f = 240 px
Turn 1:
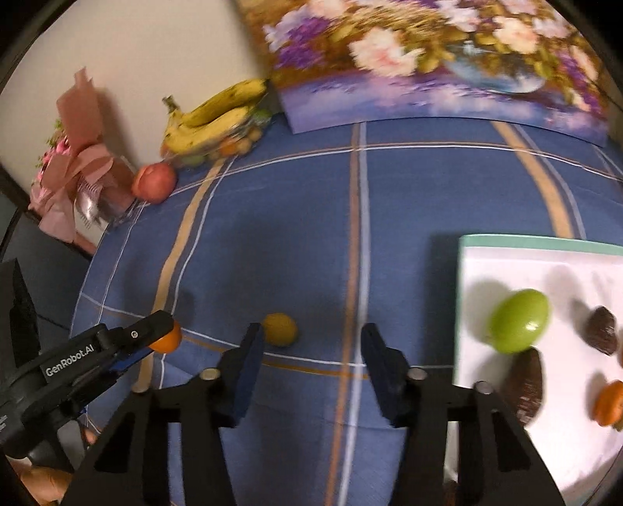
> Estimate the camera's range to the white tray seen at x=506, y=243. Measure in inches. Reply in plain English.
Around 5.1 in.
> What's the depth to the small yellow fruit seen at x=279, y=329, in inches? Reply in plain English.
The camera is 6.5 in from the small yellow fruit seen at x=279, y=329.
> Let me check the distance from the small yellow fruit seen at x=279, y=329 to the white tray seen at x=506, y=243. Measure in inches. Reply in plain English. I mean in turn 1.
They're about 7.1 in apart.
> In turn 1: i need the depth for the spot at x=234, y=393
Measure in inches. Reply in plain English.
Close to 2.8 in.
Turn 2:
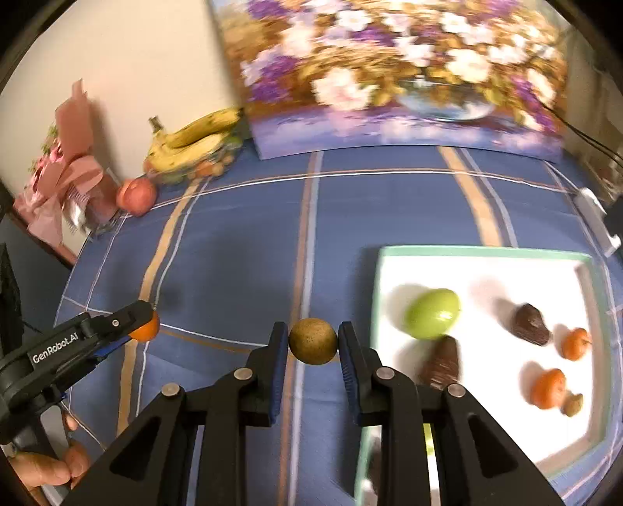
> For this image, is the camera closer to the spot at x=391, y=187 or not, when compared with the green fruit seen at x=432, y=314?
Nope.
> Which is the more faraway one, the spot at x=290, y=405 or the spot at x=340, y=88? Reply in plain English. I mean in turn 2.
The spot at x=340, y=88 is deeper.
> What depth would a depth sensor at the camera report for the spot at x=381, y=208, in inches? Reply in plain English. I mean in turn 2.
10.2 in or so.
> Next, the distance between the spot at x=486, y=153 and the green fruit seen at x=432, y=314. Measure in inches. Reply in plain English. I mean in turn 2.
Best guess: 12.6 in.
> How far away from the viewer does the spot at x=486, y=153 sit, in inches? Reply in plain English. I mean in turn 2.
Its depth is about 10.9 in.
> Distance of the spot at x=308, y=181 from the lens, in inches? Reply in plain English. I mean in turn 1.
The spot at x=308, y=181 sits about 9.7 in away.
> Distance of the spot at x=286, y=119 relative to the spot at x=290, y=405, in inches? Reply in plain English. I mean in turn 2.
The distance is about 14.4 in.
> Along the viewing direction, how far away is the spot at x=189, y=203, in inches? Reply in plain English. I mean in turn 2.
It's 13.9 in away.
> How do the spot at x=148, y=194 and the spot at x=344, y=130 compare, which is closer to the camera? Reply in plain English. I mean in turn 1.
The spot at x=344, y=130 is closest.
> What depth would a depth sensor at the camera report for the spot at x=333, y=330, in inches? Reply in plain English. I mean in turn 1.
The spot at x=333, y=330 sits about 6.7 in away.
